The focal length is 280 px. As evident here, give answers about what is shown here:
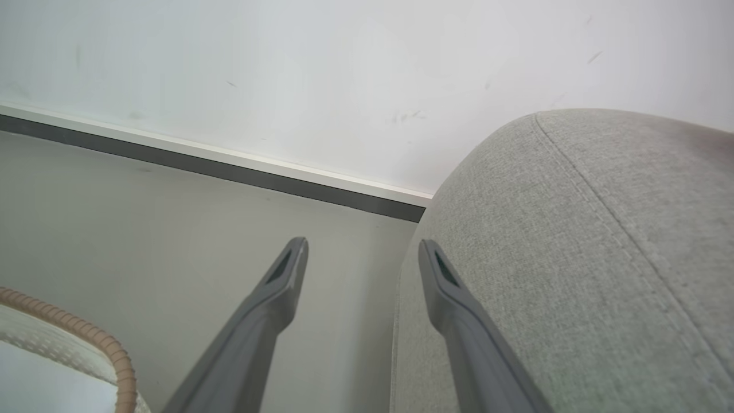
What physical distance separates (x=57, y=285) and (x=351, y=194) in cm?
45.7

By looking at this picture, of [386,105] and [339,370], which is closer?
[339,370]

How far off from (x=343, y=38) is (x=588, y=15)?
0.31 meters

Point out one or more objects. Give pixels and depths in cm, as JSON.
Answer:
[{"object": "seat", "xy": [573, 258], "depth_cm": 11.0}, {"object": "dark baseboard", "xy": [229, 172], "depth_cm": 55.4}]

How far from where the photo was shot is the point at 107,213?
44.2 centimetres

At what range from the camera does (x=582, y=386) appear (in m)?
0.08

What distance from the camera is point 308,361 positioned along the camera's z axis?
1.157ft

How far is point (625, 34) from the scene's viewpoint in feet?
1.09

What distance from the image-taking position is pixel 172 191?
0.50 m

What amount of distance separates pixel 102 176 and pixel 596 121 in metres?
0.70

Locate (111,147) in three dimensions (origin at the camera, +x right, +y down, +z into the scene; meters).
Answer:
(-0.509, -0.165, 0.541)

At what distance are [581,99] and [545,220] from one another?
1.287ft

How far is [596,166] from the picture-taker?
0.13 meters

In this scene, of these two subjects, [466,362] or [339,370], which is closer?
[466,362]

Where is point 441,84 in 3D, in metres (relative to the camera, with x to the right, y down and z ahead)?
(0.111, -0.212, 0.406)

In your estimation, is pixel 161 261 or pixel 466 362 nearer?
pixel 466 362

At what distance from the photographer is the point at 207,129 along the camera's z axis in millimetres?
506

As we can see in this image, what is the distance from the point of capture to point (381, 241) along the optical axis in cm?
52.1
